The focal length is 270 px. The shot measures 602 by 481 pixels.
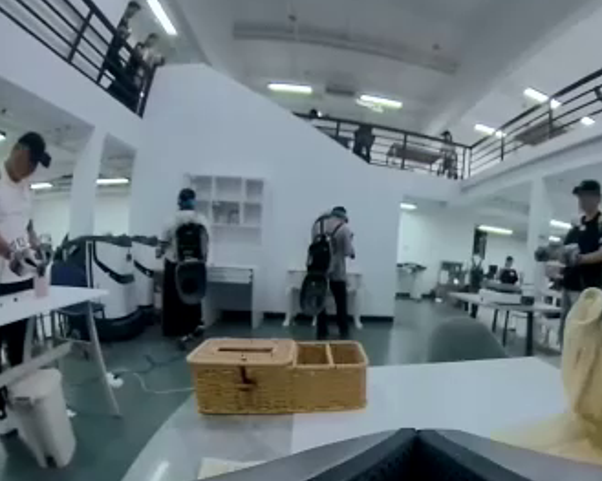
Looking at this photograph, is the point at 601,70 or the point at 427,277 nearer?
the point at 601,70

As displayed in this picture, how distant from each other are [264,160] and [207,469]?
396.3cm

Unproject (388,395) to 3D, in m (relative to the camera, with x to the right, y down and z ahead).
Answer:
(0.158, 0.311, 0.479)

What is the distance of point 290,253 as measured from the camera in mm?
3887

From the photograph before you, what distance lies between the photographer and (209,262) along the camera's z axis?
389.5 centimetres

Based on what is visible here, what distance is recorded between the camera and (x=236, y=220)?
389.5 centimetres

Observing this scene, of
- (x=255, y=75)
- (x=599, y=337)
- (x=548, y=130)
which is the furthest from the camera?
(x=255, y=75)

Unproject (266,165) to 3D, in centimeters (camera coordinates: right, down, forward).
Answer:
(-49.0, -101.1, 397.5)

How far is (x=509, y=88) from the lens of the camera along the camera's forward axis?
5013 millimetres

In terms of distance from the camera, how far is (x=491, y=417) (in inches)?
13.60

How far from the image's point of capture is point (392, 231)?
394.2cm

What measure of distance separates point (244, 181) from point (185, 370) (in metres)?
2.45

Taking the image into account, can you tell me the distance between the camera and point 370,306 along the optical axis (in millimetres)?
3844

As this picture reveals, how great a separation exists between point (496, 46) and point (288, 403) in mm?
6739

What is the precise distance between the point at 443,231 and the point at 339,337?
453.8 centimetres

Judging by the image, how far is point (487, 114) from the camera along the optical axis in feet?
20.70

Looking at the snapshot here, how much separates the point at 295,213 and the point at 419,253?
3686 mm

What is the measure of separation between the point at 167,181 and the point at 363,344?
3397mm

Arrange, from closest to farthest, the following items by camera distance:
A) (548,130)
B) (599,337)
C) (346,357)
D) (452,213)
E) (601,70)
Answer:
1. (599,337)
2. (346,357)
3. (601,70)
4. (548,130)
5. (452,213)

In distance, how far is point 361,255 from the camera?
3909 millimetres

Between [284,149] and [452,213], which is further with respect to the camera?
[452,213]

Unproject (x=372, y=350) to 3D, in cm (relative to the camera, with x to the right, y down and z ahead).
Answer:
(70.3, 115.8, 271.7)
